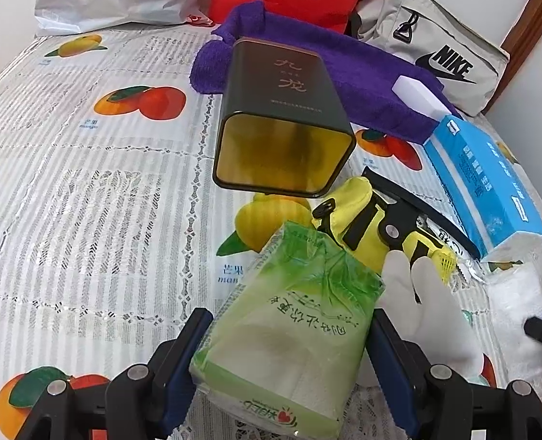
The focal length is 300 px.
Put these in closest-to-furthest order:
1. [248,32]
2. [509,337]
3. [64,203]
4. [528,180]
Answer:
[64,203], [509,337], [248,32], [528,180]

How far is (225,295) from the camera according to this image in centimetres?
15.1

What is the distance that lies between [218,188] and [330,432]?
0.158 m

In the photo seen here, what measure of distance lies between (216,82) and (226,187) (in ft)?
0.390

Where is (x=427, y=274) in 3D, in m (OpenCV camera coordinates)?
(0.084, 0.028, 0.141)

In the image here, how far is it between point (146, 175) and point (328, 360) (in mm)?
161

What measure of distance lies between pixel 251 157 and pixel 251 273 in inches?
3.60

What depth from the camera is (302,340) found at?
0.278ft

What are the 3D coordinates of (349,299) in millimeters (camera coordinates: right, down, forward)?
(28, 28, 100)

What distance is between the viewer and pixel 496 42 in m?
0.505

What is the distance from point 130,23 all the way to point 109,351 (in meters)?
0.425

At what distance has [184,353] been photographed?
0.266ft

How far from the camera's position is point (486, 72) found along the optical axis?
417 mm

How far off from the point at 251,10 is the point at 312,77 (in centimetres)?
26.0

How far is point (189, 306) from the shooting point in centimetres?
14.2

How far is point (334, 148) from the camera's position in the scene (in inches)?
6.78

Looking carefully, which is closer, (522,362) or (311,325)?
(311,325)

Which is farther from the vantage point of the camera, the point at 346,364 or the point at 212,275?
the point at 212,275

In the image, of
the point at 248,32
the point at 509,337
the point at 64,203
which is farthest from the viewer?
the point at 248,32

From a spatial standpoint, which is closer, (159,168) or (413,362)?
(413,362)

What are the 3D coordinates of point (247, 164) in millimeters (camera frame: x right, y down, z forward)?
(-15, -34, 180)

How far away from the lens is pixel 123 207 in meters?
0.166

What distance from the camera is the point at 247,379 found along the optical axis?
7.4cm
